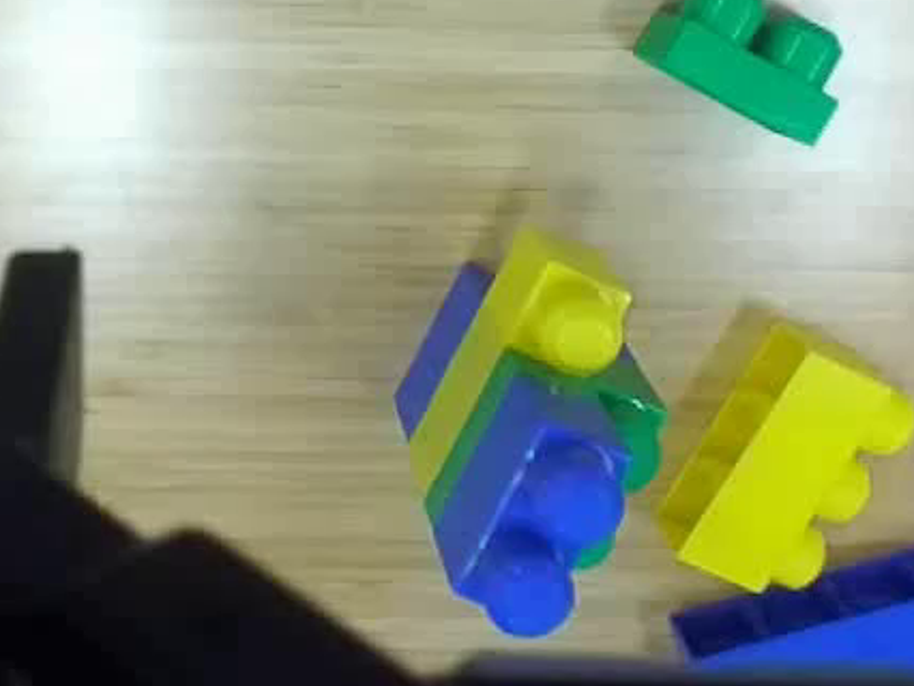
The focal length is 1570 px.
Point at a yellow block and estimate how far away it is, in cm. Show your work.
Position in the image: (797, 451)
Endpoints: (718, 574), (855, 361)
Apparent span = √((855 - 718)² + (574 - 361)²) = 253 px
Actual span ≈ 9.6 cm
Depth = focal length × actual span / apparent span = 1570 × 9.6 / 253 = 59.6 cm
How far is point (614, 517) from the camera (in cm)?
47.0
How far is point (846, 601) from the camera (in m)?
0.608
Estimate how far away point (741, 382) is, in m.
0.607
